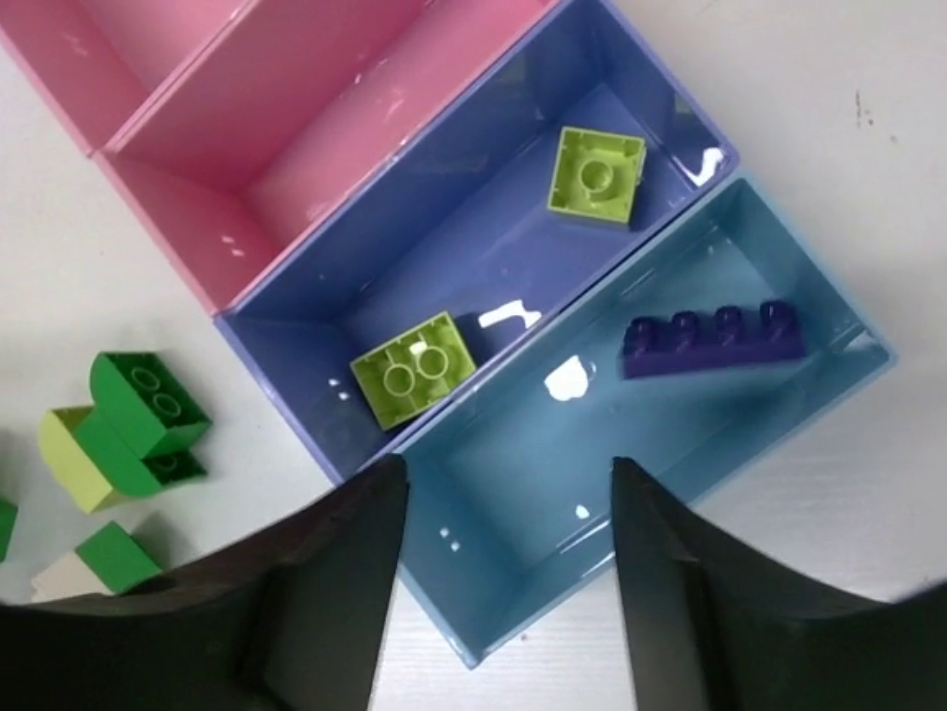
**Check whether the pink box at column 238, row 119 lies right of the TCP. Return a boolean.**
False

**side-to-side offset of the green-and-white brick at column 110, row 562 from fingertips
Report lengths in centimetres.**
18.2 cm left.

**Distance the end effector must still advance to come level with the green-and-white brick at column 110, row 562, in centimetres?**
4.2 cm.

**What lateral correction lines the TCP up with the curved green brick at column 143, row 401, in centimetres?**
16.4 cm left.

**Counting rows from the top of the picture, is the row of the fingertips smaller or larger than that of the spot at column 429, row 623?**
Smaller.

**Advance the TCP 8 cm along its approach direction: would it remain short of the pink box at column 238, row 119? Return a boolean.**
True

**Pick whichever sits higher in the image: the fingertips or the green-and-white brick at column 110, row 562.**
The fingertips.

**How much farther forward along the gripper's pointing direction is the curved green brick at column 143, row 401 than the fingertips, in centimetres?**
9.3 cm.

